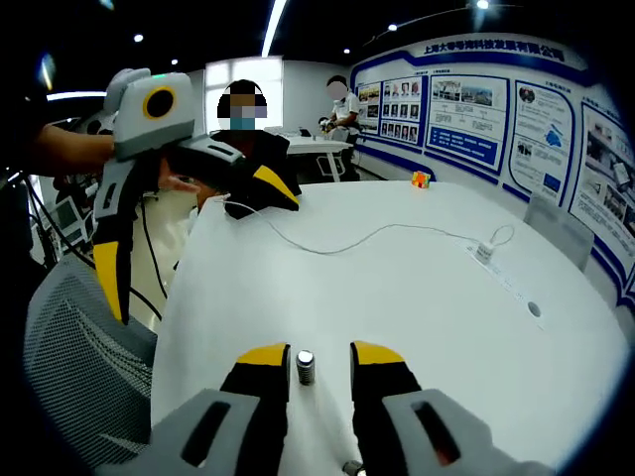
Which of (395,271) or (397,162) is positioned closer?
(395,271)

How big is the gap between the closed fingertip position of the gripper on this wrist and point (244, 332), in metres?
0.14

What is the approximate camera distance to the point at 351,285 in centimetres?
30.2

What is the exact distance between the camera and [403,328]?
234mm

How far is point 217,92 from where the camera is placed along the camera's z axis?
309.3 cm

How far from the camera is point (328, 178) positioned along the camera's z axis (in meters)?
2.41

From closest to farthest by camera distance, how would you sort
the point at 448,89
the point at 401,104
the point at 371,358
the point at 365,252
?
the point at 371,358
the point at 365,252
the point at 448,89
the point at 401,104

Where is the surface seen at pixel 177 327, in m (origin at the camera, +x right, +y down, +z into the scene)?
(-0.190, 0.108, 0.213)

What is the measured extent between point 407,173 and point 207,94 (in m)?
4.21

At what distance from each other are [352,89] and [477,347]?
4978 millimetres

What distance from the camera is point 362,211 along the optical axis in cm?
51.8

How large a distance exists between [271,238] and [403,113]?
320.5cm

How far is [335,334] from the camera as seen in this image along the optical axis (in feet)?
0.75

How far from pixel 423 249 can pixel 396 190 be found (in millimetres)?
367

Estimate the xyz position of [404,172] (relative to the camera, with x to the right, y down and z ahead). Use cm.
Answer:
(128.7, -114.4, 293.6)

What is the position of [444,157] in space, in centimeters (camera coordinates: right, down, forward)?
(152.1, -109.0, 209.0)

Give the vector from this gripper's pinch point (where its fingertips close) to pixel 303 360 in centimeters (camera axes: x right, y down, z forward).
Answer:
(-1.8, 2.7, 2.0)

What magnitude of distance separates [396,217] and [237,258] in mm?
381

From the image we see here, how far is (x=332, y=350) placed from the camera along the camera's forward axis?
0.694 feet

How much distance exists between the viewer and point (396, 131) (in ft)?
9.24

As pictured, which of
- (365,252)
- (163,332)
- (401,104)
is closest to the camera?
(163,332)

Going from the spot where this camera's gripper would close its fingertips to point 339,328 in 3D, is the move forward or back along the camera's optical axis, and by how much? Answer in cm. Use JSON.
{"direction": "forward", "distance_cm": 11.1}

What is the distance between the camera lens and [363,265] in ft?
1.11

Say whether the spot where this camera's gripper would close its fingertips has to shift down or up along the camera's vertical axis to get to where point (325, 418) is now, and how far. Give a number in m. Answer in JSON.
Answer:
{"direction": "down", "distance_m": 0.098}

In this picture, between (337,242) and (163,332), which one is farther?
(337,242)

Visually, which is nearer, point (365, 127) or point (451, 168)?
point (451, 168)

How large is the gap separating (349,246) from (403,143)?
10.131 ft
